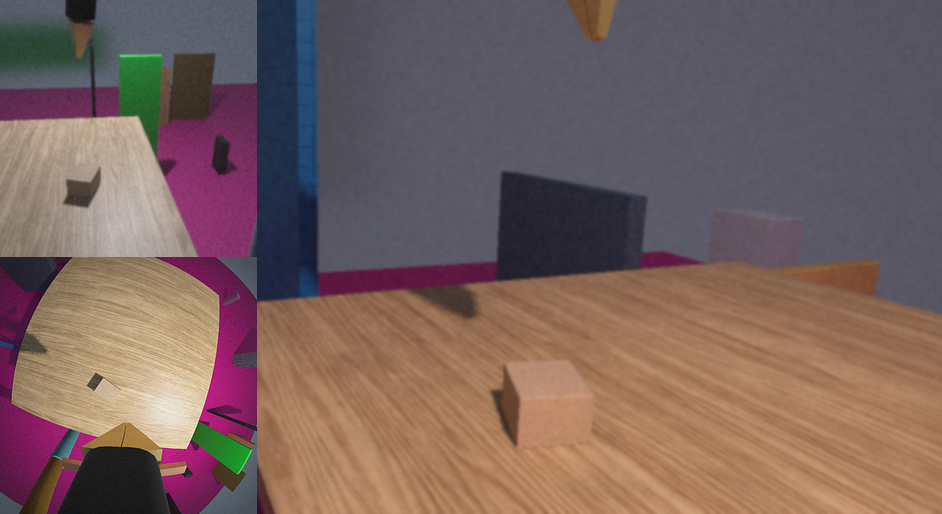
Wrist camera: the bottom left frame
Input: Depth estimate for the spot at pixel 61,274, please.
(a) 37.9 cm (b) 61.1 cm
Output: (a)
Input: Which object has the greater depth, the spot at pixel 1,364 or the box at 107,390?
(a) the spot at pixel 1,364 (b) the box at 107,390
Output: (a)
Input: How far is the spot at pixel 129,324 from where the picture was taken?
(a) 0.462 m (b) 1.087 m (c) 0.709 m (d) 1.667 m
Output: (a)
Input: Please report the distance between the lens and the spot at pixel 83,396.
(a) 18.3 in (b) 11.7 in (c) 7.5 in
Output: (a)
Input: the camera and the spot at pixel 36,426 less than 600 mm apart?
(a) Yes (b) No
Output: (b)
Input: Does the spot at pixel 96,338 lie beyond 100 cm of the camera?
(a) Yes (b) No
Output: (b)
